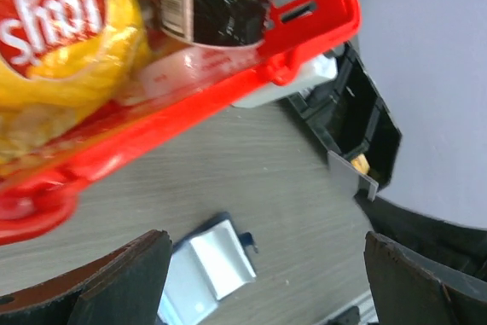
(1) On which side should I place a label so it sits over the red basket at pixel (38,193), right or left?
Solution: Left.
(2) If only the right half of the picture were kept, would the part of the yellow crisp bag at pixel (72,43) be cropped out?
Solution: Yes.
